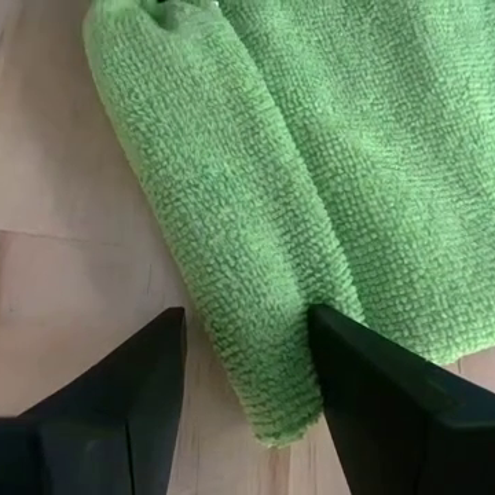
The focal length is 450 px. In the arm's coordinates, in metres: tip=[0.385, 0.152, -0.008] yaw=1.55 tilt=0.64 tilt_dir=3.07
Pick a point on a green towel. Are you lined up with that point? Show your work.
Green towel: pixel (216, 206)
Going straight down, the gripper lands at: (249, 324)
Error right in the image ≈ -0.009 m
Error up in the image ≈ 0.028 m
Image right, in the arm's axes = (cos(yaw), sin(yaw)) = (cos(1.55), sin(1.55)) = (0.021, 1.000)
Image up, in the arm's axes = (-sin(yaw), cos(yaw)) = (-1.000, 0.021)
Move = error right × image right + error up × image up = -0.009 × (0.021, 1.000) + 0.028 × (-1.000, 0.021) = (-0.028, -0.008) m
New position = tip + move = (0.385, 0.152) + (-0.028, -0.008) = (0.357, 0.144) m
Length of the move = √((-0.028)² + (-0.008)²) = 0.029 m
Lined up (within 0.02 m)? 0.029 ≥ 0.02, so no
